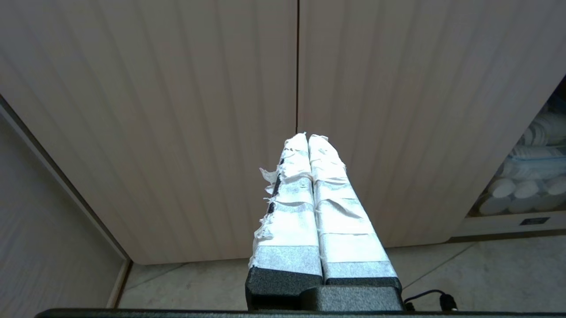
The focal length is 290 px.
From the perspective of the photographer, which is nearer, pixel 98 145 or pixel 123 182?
pixel 98 145

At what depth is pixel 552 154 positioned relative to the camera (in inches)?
26.63

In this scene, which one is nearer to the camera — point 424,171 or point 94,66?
point 94,66

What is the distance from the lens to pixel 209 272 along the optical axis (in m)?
0.801

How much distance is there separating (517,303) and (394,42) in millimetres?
756

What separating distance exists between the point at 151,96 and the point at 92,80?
0.078 meters

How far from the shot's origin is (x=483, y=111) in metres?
0.483

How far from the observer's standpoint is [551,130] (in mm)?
761

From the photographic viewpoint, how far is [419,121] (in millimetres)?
489

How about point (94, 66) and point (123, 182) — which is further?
point (123, 182)

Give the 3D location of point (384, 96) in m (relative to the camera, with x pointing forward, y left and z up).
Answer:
(0.451, -0.162, 0.106)

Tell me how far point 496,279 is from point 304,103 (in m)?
0.745

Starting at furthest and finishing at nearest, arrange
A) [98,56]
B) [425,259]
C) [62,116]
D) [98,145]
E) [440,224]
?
[425,259], [440,224], [98,145], [62,116], [98,56]

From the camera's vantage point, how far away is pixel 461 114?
485mm

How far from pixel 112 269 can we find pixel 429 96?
0.834 metres

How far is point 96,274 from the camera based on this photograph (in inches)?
26.83

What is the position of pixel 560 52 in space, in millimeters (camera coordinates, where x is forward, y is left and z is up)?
(417, -410, 165)

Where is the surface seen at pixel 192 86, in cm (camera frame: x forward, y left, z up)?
(41.6, 13.1, 11.3)

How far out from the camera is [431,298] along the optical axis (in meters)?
0.736

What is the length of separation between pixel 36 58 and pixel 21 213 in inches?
11.46

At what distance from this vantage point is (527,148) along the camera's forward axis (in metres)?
0.696

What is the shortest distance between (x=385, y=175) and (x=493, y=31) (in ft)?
0.968

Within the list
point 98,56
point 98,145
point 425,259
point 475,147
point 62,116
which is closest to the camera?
point 98,56
